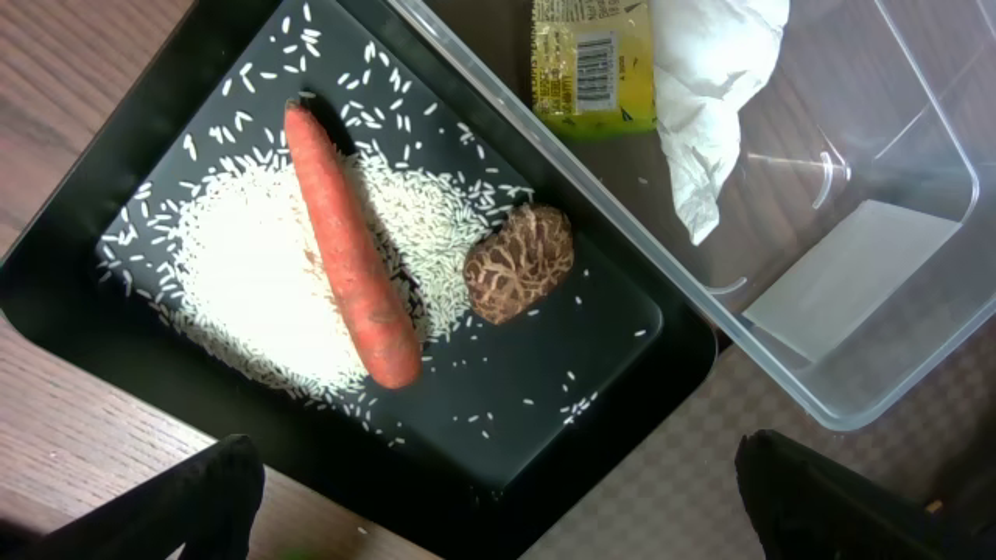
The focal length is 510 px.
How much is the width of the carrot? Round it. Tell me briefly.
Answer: The carrot: about 0.02 metres.
